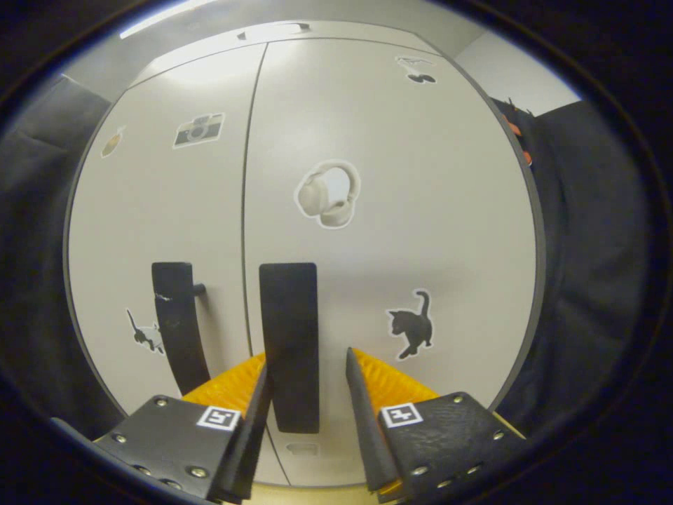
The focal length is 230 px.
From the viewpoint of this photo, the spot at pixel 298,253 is 14.4cm away.
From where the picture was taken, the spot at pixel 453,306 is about 15.2cm away.
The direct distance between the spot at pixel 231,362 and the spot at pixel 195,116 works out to 24.9cm.
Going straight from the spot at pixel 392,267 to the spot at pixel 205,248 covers 13.1cm.
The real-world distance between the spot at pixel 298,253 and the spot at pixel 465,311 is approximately 13.8cm.
